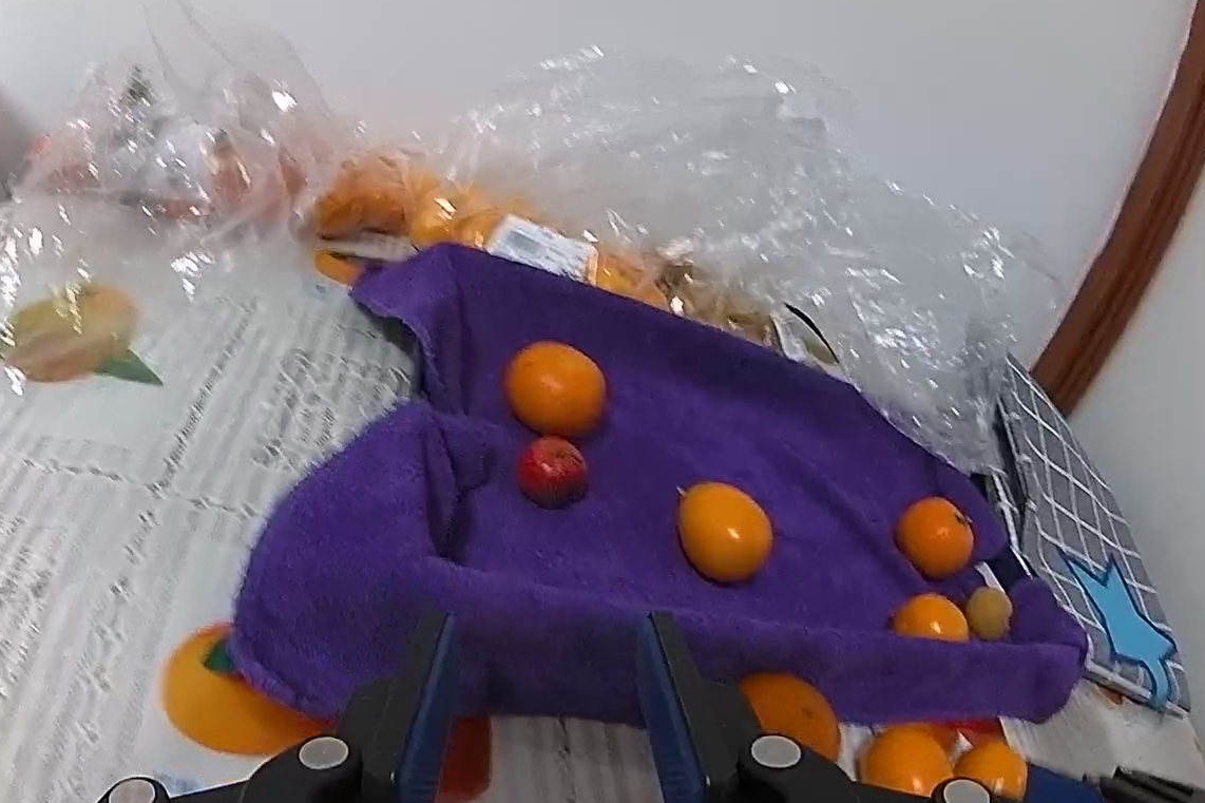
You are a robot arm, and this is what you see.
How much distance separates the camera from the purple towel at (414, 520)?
Approx. 153 mm

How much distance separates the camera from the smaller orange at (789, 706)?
Approx. 161 mm

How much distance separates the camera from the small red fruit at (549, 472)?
Approx. 220 mm

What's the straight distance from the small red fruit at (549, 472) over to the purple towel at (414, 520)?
Approx. 75 mm

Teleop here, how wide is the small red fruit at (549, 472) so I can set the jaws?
Approx. 24 mm

